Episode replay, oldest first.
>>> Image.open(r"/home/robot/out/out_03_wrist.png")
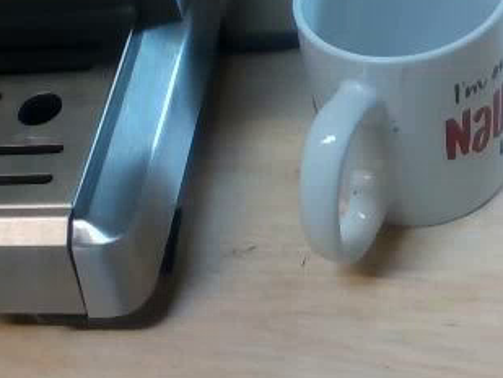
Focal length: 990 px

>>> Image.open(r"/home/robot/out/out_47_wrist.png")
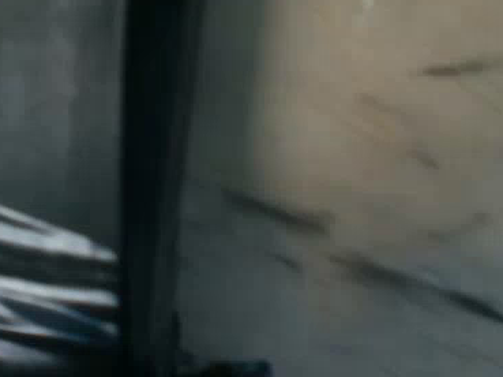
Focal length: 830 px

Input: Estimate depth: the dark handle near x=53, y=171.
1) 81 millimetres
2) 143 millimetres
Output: 1
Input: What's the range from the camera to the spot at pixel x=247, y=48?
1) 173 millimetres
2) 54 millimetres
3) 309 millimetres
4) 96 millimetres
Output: 4
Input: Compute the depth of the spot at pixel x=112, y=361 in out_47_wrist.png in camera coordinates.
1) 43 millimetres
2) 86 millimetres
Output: 2
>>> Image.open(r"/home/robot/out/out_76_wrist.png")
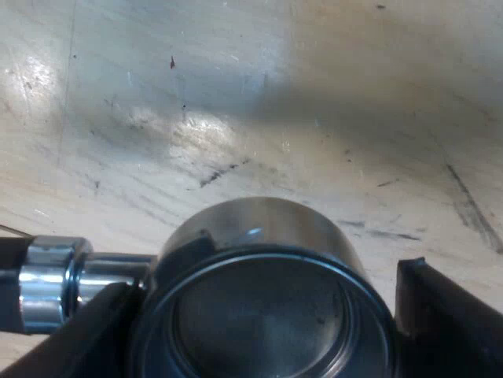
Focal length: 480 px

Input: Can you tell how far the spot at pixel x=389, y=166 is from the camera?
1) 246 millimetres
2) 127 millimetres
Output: 1
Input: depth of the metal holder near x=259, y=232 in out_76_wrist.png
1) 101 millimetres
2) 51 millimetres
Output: 1
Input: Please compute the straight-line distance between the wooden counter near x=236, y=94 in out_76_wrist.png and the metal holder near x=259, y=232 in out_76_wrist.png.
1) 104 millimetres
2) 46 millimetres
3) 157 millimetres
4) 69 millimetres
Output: 3
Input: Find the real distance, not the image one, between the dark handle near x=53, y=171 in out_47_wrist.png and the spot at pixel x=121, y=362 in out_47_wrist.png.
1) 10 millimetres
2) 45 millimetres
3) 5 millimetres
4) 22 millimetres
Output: 4
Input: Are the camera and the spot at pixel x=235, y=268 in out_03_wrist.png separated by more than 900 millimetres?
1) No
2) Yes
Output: 1
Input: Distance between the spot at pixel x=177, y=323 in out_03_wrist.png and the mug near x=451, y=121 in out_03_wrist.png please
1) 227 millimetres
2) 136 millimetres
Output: 2
